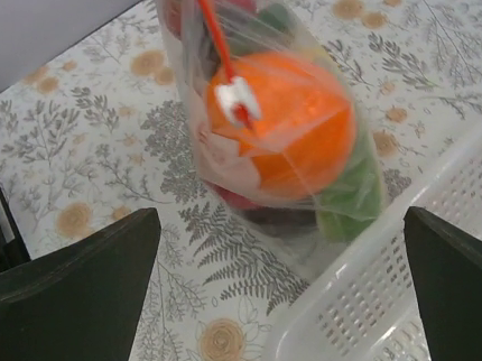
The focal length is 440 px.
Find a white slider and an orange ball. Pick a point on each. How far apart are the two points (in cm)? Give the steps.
White slider: at (234, 94), depth ≈ 20.1 cm
Orange ball: at (299, 145), depth ≈ 20.6 cm
Difference across the image ≈ 3.8 cm
Depth difference = 20.6 - 20.1 = 0.5 cm
Total distance = √(difference across the image² + depth difference²) = √(3.8² + 0.5²) = 3.8 cm
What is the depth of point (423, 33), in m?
0.506
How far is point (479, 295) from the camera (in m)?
0.092
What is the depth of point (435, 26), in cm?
50.9
